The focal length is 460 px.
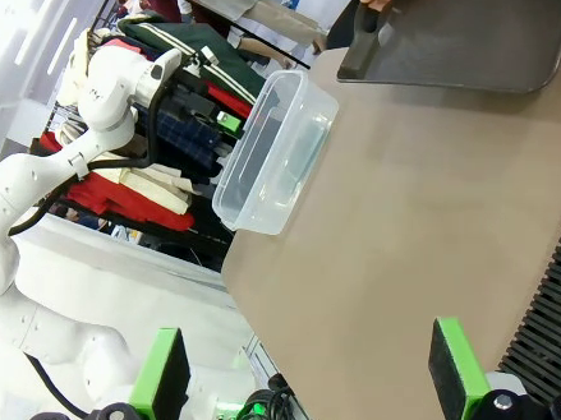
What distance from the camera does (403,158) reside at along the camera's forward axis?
64.9 cm

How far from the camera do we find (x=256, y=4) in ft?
8.869

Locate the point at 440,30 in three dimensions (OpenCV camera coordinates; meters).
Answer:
(0.214, -0.244, 0.568)

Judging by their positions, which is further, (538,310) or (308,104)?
(308,104)

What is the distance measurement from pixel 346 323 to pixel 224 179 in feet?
1.616

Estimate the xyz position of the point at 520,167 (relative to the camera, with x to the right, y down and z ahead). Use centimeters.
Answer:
(26.1, -4.5, 45.6)

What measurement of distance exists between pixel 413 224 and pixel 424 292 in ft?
0.327

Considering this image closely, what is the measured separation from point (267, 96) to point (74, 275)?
0.902 m

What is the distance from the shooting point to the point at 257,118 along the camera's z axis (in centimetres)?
100.1

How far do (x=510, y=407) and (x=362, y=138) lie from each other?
694 millimetres

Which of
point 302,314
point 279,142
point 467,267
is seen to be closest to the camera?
point 467,267

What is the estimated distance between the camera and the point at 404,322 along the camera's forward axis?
0.536 metres

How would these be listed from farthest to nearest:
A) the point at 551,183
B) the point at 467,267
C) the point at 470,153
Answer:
the point at 470,153 → the point at 467,267 → the point at 551,183

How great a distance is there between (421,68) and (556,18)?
21.9 centimetres

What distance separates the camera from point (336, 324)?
0.649 meters

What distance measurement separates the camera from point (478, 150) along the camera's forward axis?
52.3cm

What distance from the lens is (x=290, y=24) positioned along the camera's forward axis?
9.249ft

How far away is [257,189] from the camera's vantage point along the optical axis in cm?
82.5

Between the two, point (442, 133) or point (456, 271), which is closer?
point (456, 271)

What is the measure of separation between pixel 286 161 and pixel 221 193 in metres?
0.226

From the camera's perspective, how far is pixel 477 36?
0.498 m

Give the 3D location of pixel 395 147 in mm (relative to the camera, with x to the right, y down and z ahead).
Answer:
(172, -94, 674)

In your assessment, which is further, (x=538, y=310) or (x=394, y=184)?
(x=394, y=184)
